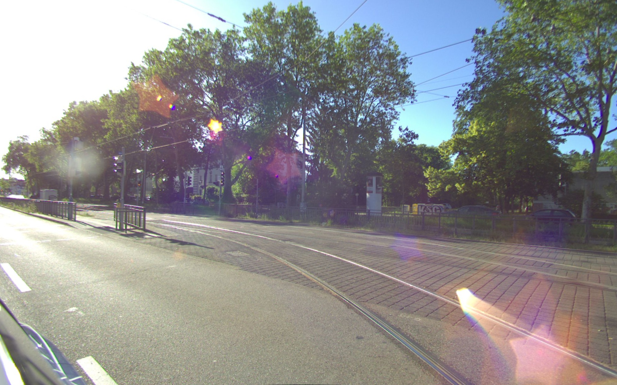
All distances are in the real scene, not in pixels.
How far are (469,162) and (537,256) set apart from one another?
29423 mm

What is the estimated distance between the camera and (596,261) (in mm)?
7896

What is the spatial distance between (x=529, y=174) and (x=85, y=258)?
43.7 metres

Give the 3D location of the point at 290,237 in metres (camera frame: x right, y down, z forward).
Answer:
(-0.51, 1.65, 11.90)

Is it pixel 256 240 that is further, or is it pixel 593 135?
pixel 593 135

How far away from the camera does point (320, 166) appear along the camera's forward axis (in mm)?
65331

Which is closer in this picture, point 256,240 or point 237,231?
point 256,240

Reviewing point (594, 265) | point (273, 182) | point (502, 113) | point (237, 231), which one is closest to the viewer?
point (594, 265)

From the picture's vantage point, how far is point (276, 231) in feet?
45.1

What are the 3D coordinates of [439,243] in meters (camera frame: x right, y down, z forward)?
(4.62, 1.72, 10.91)

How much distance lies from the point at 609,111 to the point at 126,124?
45.8 m

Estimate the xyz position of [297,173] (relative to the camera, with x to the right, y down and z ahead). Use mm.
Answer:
(-1369, -3721, 69590)

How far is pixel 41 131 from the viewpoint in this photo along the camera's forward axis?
77.1 metres

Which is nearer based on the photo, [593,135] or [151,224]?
[151,224]

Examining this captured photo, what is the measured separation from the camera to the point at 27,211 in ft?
79.1

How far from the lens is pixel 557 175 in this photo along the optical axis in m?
36.2

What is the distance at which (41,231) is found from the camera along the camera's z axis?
44.1 feet

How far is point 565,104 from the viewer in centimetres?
2069

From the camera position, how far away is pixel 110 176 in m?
65.6

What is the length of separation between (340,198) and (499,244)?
18346 millimetres

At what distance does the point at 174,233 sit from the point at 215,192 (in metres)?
56.4

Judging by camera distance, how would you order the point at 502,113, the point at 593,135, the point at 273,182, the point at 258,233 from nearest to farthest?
1. the point at 258,233
2. the point at 593,135
3. the point at 502,113
4. the point at 273,182

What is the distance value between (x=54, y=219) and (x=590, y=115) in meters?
35.9
